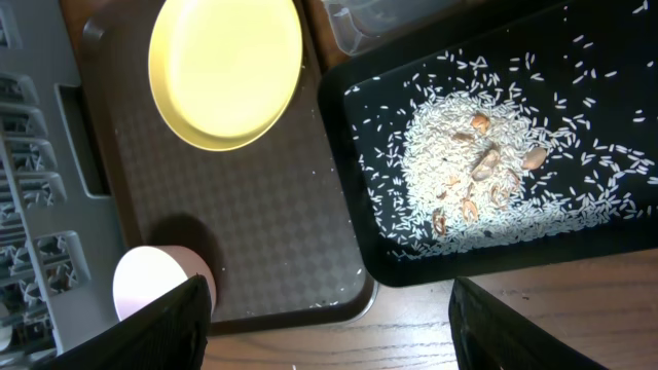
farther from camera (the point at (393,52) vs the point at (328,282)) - The point at (328,282)
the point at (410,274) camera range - 11.4in
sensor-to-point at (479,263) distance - 10.6in
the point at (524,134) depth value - 10.1in
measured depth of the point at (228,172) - 14.1in
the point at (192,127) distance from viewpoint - 14.3in
